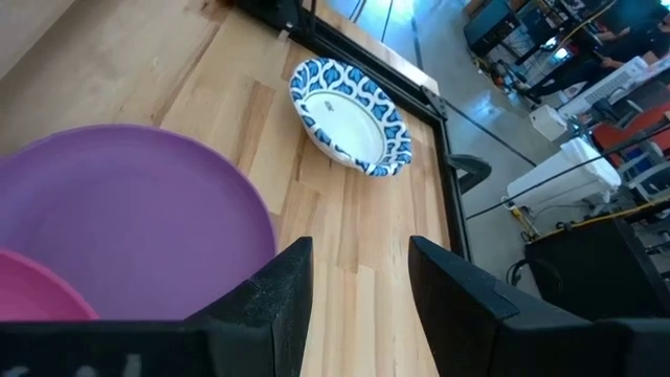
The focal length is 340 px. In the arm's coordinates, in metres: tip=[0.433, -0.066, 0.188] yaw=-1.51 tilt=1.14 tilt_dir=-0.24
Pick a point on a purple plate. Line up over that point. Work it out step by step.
Purple plate: pixel (131, 209)
Where the gripper would land: (197, 362)
Offset right in the picture ~ -0.076 m
Offset up in the picture ~ 0.096 m
Picture right, in the arm's axes = (cos(yaw), sin(yaw)) = (cos(-1.51), sin(-1.51)) = (0.061, -0.998)
Picture up, in the arm's axes = (-sin(yaw), cos(yaw)) = (0.998, 0.061)
Move = offset right * picture right + offset up * picture up = -0.076 * (0.061, -0.998) + 0.096 * (0.998, 0.061) = (0.091, 0.082) m
New position = tip + move = (0.433, -0.066) + (0.091, 0.082) = (0.524, 0.016) m
Length of the move = sqrt(0.091**2 + 0.082**2) = 0.122 m
Already lined up (within 0.02 m)? 0.122 >= 0.02, so no
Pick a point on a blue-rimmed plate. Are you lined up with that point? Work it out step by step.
Blue-rimmed plate: pixel (354, 126)
Where the gripper would land: (197, 362)
Offset right in the picture ~ 0.135 m
Offset up in the picture ~ 0.321 m
Picture right, in the arm's axes = (cos(yaw), sin(yaw)) = (cos(-1.51), sin(-1.51)) = (0.061, -0.998)
Picture up, in the arm's axes = (-sin(yaw), cos(yaw)) = (0.998, 0.061)
Move = offset right * picture right + offset up * picture up = 0.135 * (0.061, -0.998) + 0.321 * (0.998, 0.061) = (0.329, -0.115) m
New position = tip + move = (0.433, -0.066) + (0.329, -0.115) = (0.762, -0.181) m
Length of the move = sqrt(0.329**2 + (-0.115)**2) = 0.349 m
Lined up (within 0.02 m)? 0.349 >= 0.02, so no
